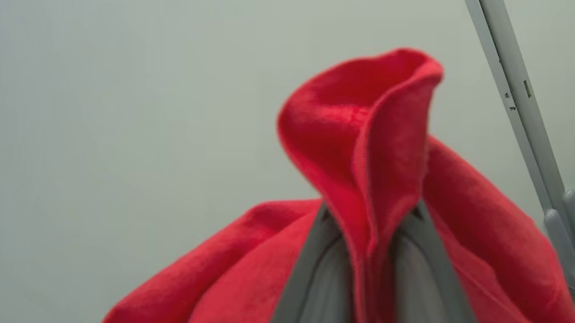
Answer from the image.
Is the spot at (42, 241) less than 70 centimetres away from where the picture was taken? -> yes
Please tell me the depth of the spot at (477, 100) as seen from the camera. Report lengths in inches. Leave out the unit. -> 24.6
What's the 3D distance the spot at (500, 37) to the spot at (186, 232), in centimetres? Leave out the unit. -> 60.4
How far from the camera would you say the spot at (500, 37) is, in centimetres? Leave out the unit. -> 63.5
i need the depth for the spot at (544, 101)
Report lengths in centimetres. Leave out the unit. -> 67.8
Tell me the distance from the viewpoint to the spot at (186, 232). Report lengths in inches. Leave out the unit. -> 19.4
